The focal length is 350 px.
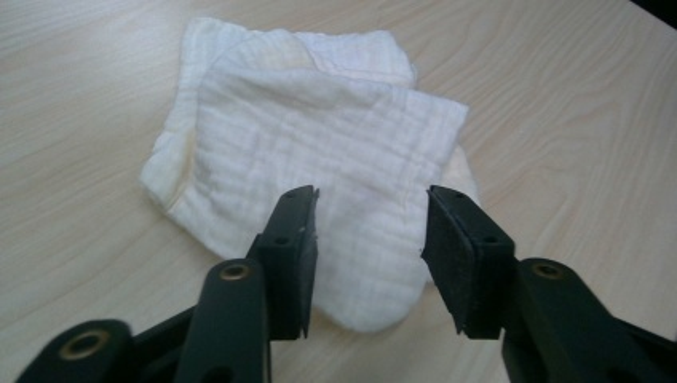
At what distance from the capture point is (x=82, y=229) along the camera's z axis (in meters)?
0.149

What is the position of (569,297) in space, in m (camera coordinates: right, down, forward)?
(0.041, 0.019, 0.062)

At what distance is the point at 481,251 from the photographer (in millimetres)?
72

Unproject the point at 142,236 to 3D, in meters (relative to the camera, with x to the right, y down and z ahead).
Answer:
(-0.086, 0.020, 0.152)

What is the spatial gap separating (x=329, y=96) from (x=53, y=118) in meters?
0.139

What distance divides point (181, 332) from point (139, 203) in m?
0.115

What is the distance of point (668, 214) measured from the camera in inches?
8.96

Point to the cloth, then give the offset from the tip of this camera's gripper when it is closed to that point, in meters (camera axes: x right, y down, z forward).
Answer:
(320, 150), offset (-0.018, -0.025, 0.039)

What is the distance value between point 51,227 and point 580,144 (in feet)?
1.027

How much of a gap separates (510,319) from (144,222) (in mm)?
149

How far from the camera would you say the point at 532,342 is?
0.210ft

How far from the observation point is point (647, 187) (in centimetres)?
23.6

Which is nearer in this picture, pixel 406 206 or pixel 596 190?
pixel 406 206

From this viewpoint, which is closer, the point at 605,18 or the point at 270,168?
the point at 270,168

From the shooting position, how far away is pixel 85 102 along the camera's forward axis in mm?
179

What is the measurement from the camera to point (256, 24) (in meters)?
0.234

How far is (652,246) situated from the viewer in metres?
0.211
